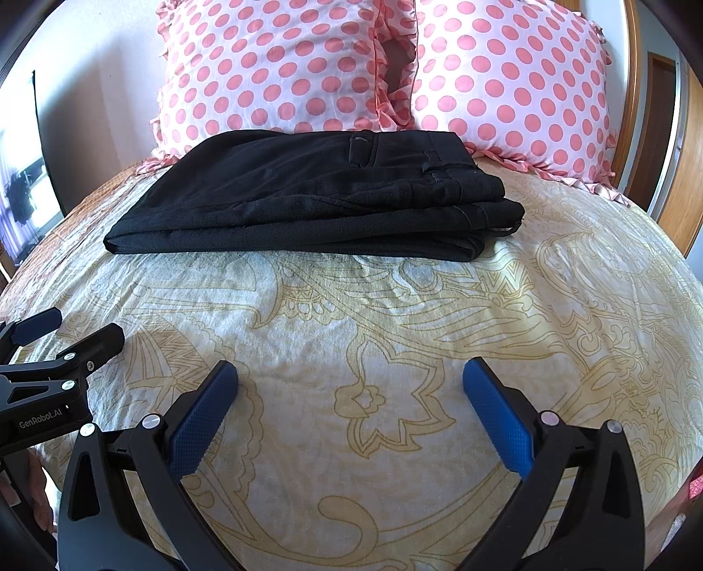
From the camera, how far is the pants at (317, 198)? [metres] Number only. 0.156
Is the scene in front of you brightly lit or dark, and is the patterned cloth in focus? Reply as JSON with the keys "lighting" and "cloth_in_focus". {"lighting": "bright", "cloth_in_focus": true}
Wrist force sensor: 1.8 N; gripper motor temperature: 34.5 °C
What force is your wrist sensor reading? 1.8 N
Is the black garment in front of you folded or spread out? Folded
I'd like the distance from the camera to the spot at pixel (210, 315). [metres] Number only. 0.136
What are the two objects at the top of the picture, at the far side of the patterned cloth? They are pillows with ruffled edges.
